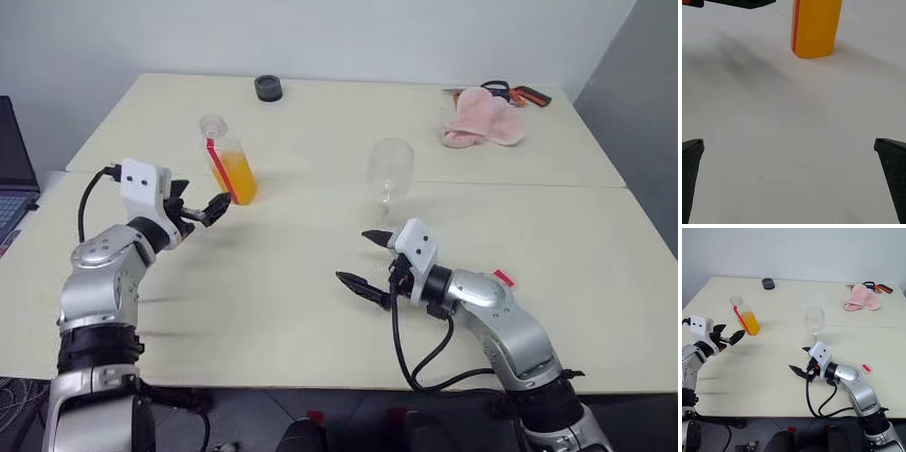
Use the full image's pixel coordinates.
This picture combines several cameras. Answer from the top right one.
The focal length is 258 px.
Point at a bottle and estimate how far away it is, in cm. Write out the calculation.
Position in the image: (817, 10)
Opposite edges: (793, 9), (840, 14)
Size in the image = sqrt((840 - 793)**2 + (14 - 9)**2) = 47 px
Physical size ~ 6.2 cm
Depth = focal length * physical size / size in the image = 258 * 6.2 / 47 = 34.0 cm
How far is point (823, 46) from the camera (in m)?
0.346
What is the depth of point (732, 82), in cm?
30.5
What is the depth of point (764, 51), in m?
0.369
